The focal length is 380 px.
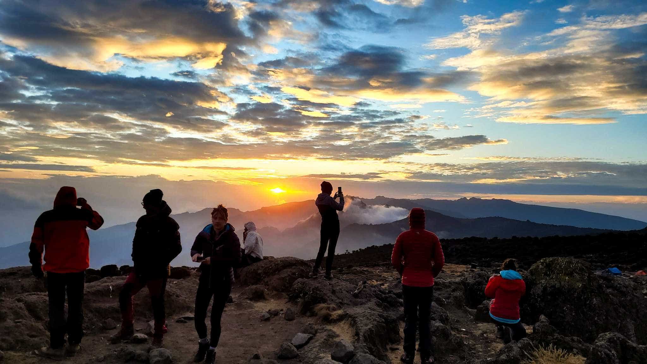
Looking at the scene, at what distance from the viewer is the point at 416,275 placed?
6574 millimetres

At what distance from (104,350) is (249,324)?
311cm

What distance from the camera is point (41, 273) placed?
6398 millimetres

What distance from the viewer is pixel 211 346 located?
6312mm

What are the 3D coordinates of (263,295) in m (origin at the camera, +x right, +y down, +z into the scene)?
(-1.72, 3.29, 11.03)

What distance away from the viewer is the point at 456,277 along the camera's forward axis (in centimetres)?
1548

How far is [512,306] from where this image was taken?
24.7 feet

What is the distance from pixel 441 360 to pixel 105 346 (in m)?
6.49

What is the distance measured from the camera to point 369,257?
81.3 ft

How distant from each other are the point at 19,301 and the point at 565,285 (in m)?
12.6

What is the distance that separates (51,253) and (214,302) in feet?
9.20

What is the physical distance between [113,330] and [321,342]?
14.6ft

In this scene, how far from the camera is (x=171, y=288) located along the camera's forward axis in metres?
10.2

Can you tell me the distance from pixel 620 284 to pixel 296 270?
29.2 feet

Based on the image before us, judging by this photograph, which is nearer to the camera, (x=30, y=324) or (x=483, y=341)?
(x=30, y=324)

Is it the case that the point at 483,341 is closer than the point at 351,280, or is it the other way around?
the point at 483,341

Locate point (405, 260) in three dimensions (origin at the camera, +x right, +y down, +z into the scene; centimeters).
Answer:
(146, 138, 674)

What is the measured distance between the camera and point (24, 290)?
32.0ft

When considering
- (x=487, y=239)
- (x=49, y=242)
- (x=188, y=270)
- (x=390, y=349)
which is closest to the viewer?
(x=49, y=242)

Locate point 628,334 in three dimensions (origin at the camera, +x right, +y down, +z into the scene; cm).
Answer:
(735, 368, 919)

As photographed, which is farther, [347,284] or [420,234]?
[347,284]

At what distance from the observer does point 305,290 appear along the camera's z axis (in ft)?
33.3

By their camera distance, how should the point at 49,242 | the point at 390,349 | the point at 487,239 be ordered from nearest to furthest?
the point at 49,242, the point at 390,349, the point at 487,239
